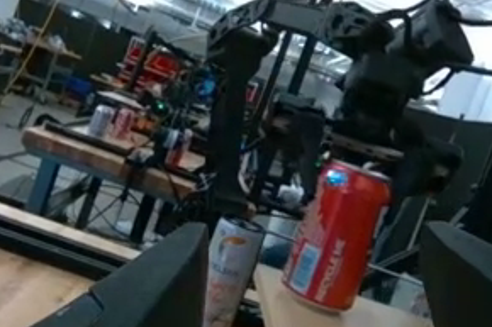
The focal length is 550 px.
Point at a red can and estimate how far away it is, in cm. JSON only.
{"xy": [343, 217], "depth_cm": 45.3}
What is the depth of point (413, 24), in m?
0.55
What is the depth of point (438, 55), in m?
0.53
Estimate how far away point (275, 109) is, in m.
0.53
